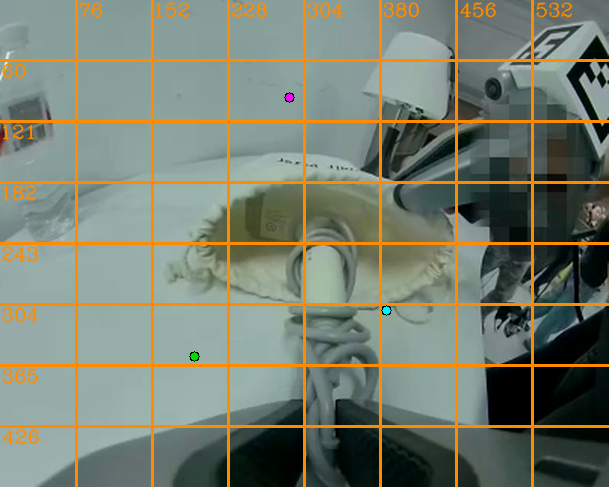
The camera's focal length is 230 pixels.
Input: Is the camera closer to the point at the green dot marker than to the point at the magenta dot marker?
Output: yes
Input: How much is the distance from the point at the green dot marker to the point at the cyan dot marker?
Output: 0.167 metres
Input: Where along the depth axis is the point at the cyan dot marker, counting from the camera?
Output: 0.199 metres
